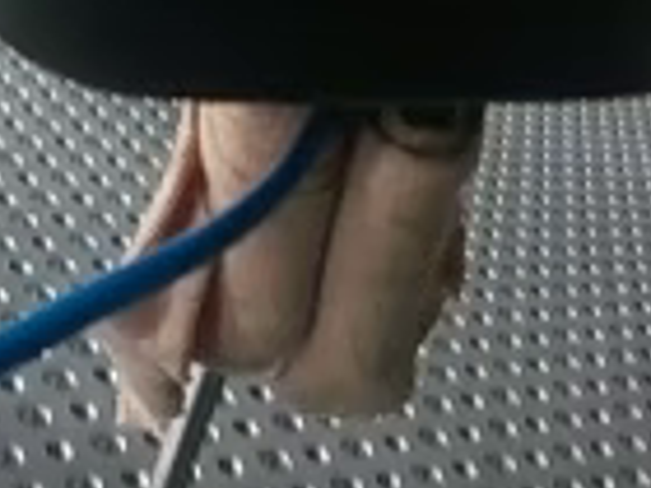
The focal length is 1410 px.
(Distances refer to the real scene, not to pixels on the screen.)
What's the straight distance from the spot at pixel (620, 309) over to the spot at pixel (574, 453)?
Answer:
12.1 cm
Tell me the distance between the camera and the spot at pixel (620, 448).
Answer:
43.1 cm
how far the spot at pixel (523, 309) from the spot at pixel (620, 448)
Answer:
8.3 cm
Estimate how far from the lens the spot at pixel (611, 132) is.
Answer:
73.6 cm
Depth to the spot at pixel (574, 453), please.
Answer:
42.0 cm
